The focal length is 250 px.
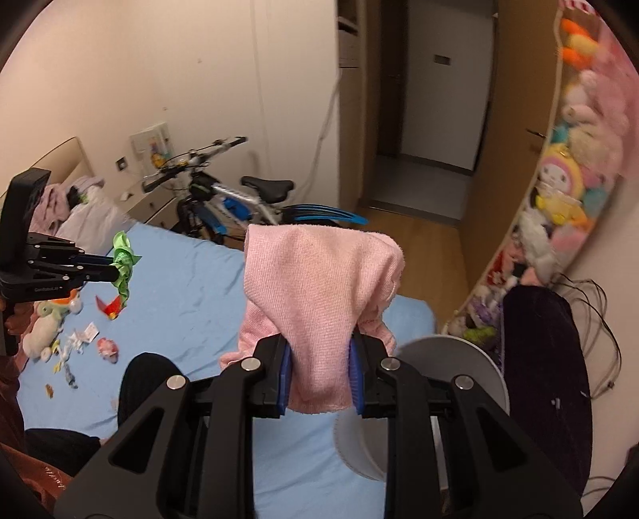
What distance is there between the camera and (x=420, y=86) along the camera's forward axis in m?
1.970

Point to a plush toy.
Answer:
(44,323)

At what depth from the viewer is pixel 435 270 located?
1.422 metres

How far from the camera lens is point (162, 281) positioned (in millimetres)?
775

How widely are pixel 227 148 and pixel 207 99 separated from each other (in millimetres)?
425

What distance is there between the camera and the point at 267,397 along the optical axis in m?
0.066

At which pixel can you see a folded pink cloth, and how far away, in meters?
(320, 288), 0.105 meters

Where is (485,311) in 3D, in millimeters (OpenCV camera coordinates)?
(645, 212, 777)

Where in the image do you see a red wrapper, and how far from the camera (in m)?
(110, 308), 0.664 m

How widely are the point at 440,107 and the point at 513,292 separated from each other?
2388 mm

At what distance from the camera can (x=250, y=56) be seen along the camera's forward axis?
2.806ft

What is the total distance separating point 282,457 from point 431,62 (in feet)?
9.953

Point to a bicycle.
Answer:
[240, 200]

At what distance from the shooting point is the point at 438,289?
4.316 ft

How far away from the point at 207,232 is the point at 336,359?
4.726 feet

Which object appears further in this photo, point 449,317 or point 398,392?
point 449,317

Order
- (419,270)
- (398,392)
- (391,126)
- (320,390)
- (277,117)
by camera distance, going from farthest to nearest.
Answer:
(391,126)
(419,270)
(277,117)
(320,390)
(398,392)

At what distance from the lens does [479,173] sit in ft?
4.351

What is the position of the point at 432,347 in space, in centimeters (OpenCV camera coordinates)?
(16.8, 13.5, 31.9)

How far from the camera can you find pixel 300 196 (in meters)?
1.365

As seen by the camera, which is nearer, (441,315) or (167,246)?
(167,246)
